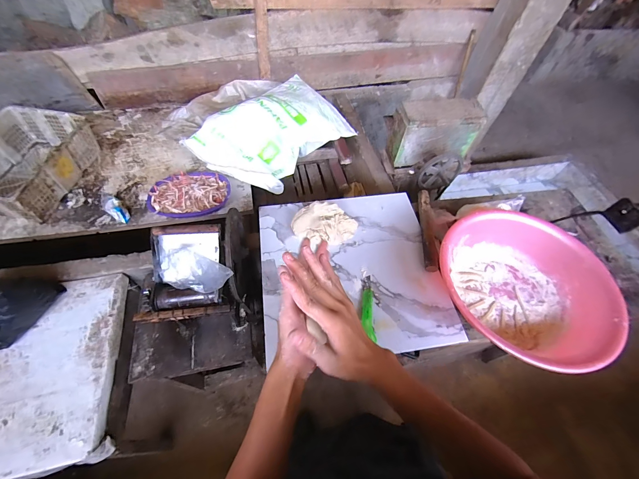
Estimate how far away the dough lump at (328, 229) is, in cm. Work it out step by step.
Opposite edges: (302, 208), (343, 243)
True size: about 16.2 cm
Size in the image = sqrt((343 - 302)^2 + (243 - 208)^2) = 54 px
Focal length: about 280 px
Depth = focal length * true size / size in the image = 280 * 16.2 / 54 = 84.0 cm
